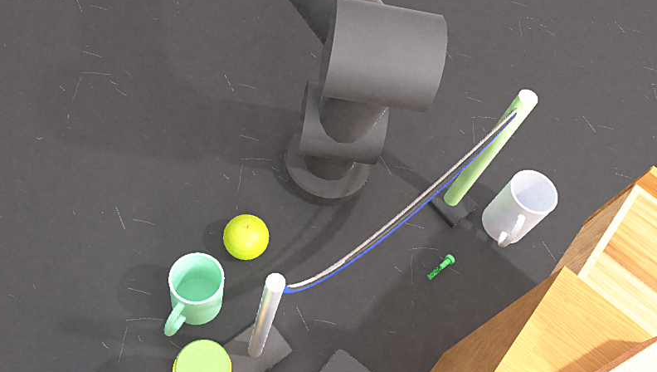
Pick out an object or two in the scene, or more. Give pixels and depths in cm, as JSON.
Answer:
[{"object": "mug", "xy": [515, 214], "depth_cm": 92.7}, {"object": "bolt", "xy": [443, 265], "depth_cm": 94.7}]

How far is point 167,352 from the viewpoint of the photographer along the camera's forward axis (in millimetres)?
819

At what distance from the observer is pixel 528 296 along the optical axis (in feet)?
2.103

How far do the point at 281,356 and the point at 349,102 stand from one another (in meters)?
0.363

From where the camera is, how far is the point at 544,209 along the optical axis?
95.5 centimetres

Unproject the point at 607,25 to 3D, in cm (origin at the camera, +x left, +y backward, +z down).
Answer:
(-60.8, -131.9, -35.0)

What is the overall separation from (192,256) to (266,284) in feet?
0.767

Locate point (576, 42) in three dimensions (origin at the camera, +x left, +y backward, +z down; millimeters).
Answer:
(-520, -1273, -301)

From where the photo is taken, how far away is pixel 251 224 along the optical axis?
34.14 inches

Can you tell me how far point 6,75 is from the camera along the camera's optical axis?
0.983m

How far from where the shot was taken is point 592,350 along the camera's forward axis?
0.556m

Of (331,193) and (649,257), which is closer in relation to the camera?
(649,257)

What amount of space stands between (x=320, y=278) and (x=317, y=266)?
0.617ft

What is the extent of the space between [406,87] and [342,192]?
1.140 ft

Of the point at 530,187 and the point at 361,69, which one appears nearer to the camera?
the point at 361,69

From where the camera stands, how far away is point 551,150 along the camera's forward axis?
111.6 cm

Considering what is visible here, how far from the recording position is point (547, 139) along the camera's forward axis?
44.38 inches
